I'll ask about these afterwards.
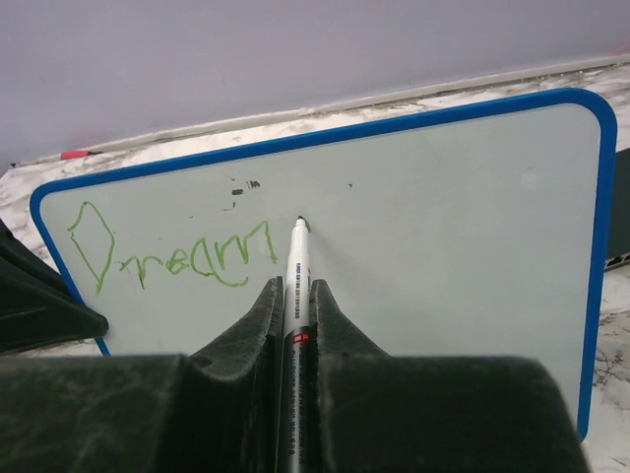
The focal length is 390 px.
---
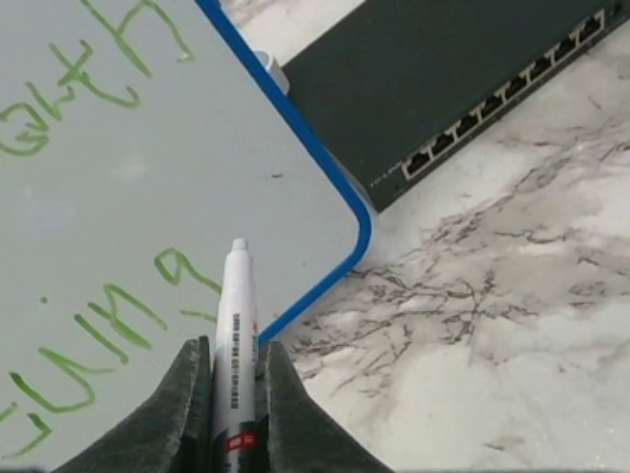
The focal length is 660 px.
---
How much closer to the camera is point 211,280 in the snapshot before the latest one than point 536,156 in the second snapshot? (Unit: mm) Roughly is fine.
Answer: 93 millimetres.
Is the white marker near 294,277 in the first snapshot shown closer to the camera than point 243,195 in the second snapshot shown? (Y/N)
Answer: Y.
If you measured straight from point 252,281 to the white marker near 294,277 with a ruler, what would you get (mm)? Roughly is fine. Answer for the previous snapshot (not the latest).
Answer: ~79 millimetres.
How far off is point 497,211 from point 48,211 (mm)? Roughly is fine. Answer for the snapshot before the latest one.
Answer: ~245 millimetres.
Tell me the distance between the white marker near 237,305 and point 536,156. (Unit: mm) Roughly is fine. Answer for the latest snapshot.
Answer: ~204 millimetres.
